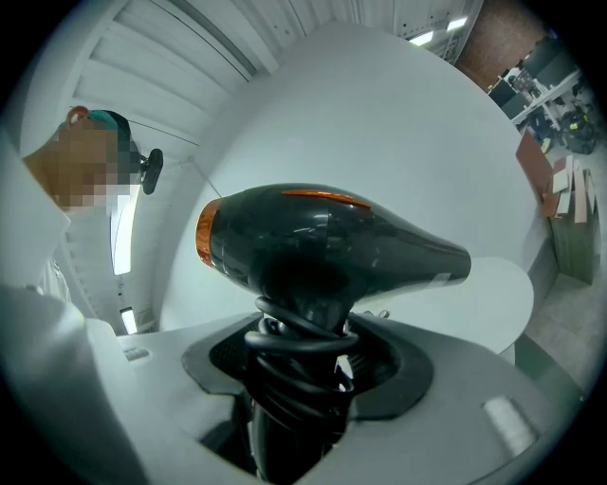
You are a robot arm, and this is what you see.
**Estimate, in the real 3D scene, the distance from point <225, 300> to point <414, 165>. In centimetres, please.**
Somewhere around 153.5cm.

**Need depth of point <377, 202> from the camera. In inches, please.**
The depth is 24.5in.

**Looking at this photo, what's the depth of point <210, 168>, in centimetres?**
About 94.6cm from the camera.

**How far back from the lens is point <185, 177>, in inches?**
It's roughly 41.9in from the lens.

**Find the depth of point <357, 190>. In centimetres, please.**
I'd estimate 64.8cm.

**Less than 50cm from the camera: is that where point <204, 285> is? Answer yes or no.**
No

